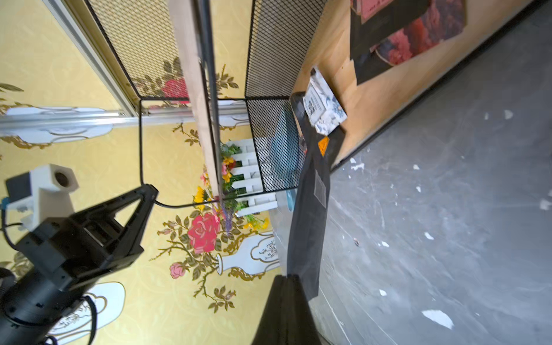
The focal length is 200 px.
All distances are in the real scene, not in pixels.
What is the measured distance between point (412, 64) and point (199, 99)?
0.519ft

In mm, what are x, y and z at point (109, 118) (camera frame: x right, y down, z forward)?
(-567, -171, 696)

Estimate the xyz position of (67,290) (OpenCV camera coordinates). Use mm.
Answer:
(-199, 105, 196)

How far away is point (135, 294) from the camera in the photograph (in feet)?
1.969

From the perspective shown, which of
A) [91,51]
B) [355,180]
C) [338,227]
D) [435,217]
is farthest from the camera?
[91,51]

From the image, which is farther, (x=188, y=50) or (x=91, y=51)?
(x=91, y=51)

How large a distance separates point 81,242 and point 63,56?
0.536 meters

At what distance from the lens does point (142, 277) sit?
0.615 meters

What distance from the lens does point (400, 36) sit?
0.150 metres

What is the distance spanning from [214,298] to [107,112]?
682 millimetres

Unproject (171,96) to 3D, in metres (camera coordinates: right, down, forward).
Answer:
(-0.365, -0.250, 0.708)

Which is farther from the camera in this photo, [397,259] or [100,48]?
[100,48]

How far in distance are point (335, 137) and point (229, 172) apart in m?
0.358

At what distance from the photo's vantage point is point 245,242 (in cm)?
70.5

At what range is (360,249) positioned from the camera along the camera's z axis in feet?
0.819

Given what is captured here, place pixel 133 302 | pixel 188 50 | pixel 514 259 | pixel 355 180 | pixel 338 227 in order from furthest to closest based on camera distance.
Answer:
pixel 133 302
pixel 338 227
pixel 355 180
pixel 514 259
pixel 188 50

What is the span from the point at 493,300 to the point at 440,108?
128 mm

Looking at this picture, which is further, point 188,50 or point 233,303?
point 233,303

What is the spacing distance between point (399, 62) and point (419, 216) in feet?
0.401

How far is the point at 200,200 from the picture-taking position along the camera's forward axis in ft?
1.925

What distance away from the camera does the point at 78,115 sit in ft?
2.175

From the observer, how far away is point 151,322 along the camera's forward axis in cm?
58.9

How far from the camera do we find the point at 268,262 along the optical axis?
70.4 cm
